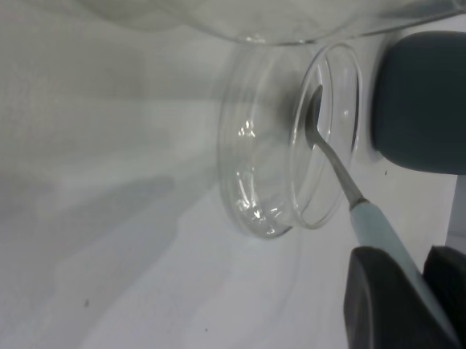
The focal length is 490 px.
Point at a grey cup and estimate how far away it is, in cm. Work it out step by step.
Pixel: (421, 101)
Edge pixels: (418, 33), (418, 170)
Size in pixels = 170 - 33 = 137 px
Physical size ≈ 9.1 cm
Distance from the camera = focal length * physical size / size in pixels = 490 * 9.1 / 137 = 32.5 cm
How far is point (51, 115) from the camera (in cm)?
12.1
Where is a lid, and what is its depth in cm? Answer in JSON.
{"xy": [265, 207], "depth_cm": 22.8}
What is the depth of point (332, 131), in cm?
27.6
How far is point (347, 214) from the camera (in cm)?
33.5
